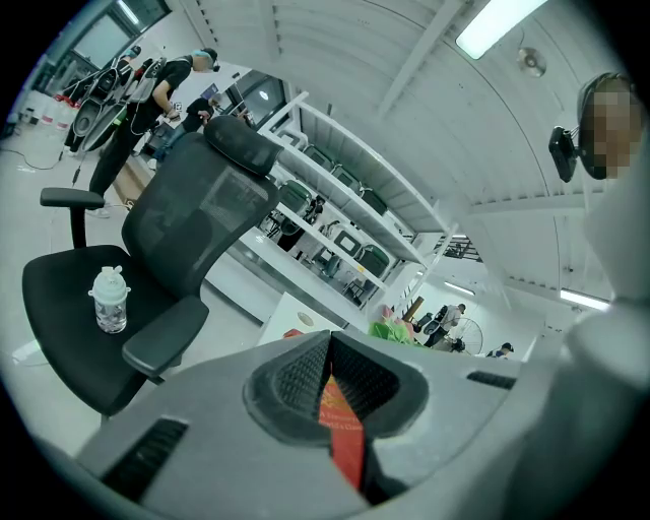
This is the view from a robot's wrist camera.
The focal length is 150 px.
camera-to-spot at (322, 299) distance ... 1.3 m.
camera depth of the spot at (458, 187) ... 1.7 m.
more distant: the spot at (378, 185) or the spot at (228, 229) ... The spot at (378, 185).
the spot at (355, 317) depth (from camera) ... 1.4 m.
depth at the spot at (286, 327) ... 0.3 m.
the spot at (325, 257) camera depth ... 5.1 m.
